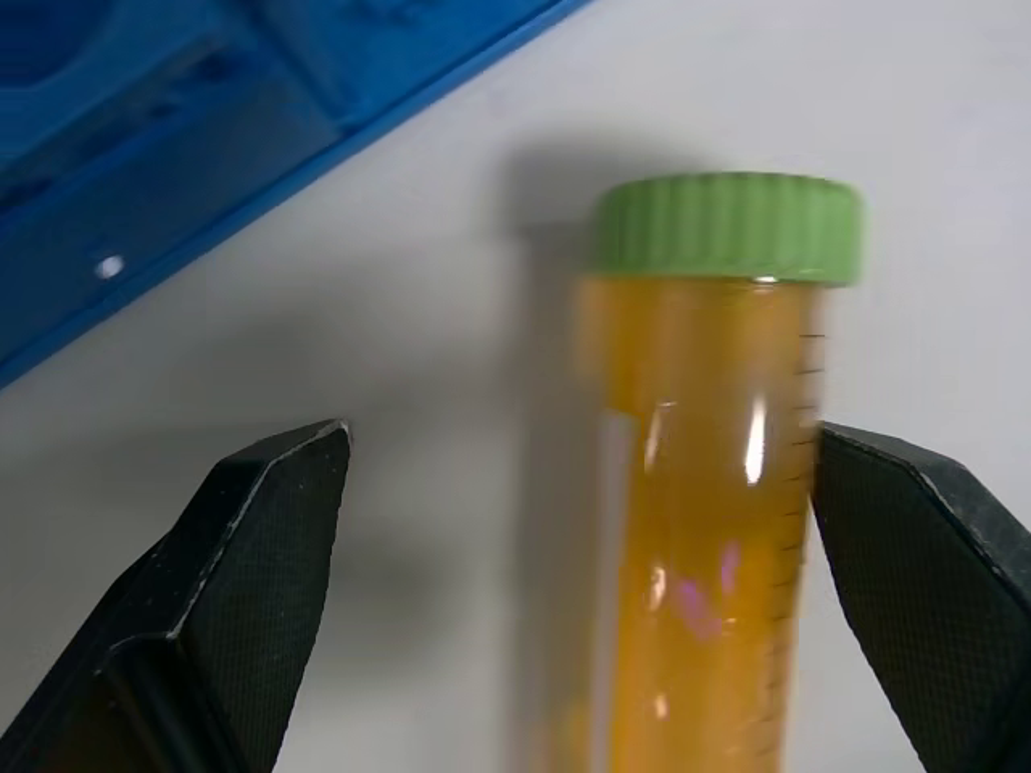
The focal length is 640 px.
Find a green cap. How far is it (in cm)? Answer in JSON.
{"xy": [735, 224], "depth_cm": 8.2}
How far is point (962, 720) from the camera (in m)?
0.06
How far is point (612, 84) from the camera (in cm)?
11.2
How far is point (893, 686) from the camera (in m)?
0.08
